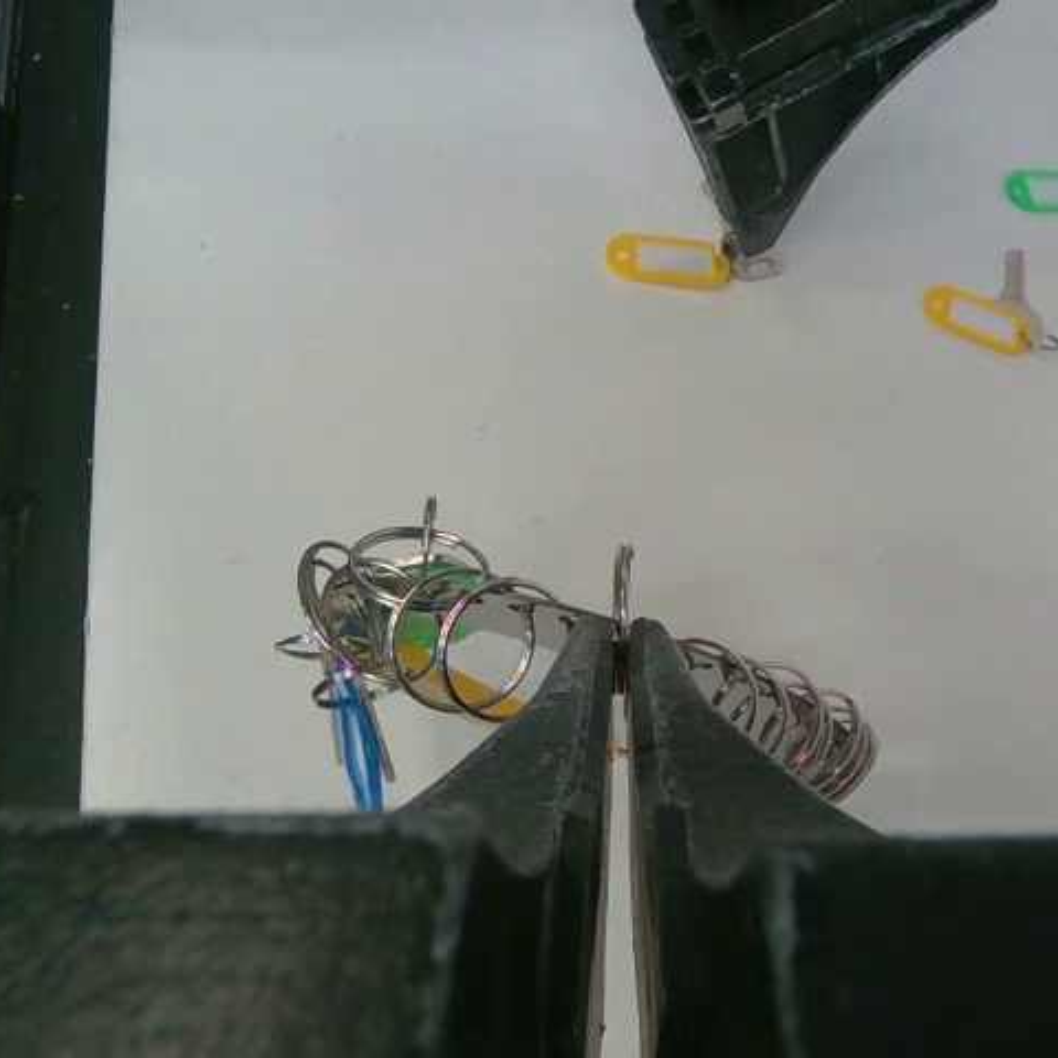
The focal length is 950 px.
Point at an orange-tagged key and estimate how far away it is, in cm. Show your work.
Pixel: (646, 258)
Opposite edges: (606, 255), (731, 267)
Apparent size = √((731 − 606)² + (267 − 255)²) = 126 px
Actual size ≈ 5.1 cm
Distance from the camera = focal length × actual size ÷ apparent size = 950 × 5.1 ÷ 126 = 38.5 cm
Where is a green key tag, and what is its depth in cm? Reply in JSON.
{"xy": [1041, 188], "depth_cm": 44.4}
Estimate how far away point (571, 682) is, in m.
0.11
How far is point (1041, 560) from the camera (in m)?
0.36
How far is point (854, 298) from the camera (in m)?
0.39
